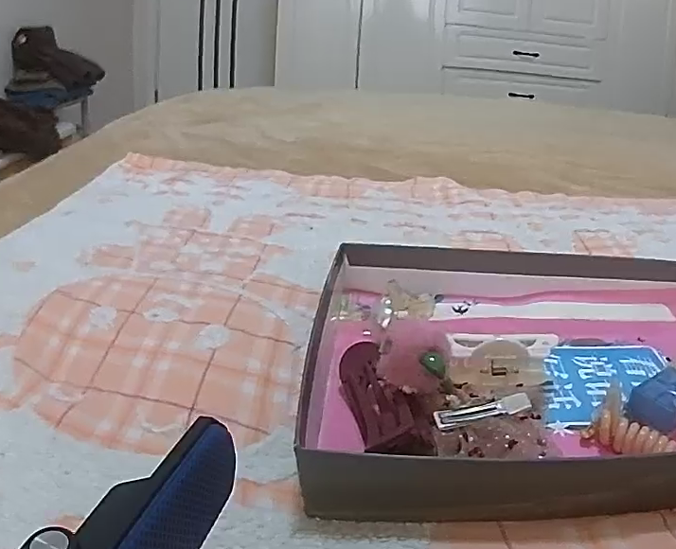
Prompt: how far away is the surface at 174,130 from the surface at 21,93
[inches]
Response: It's about 56.5 in.

Prompt: What's the 3D distance the surface at 285,55 to the surface at 178,471? [inches]
Response: I'd say 108.5 in.

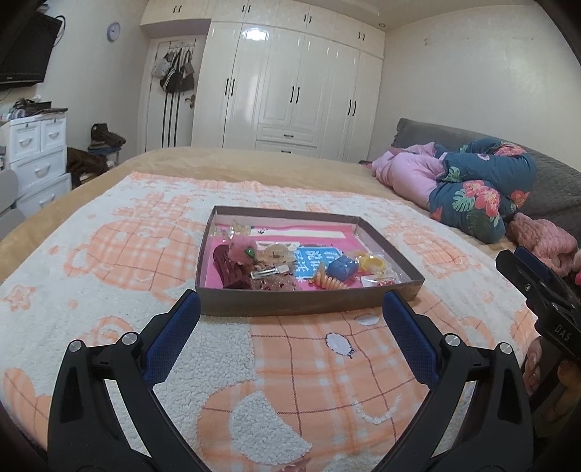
Prompt: how far away is the surface at 432,74 from the surface at 314,137
[inches]
Response: It's about 66.7 in.

Prompt: What's the 3D distance the surface at 130,131 to the surface at 173,94? [inches]
Response: I'd say 30.8 in.

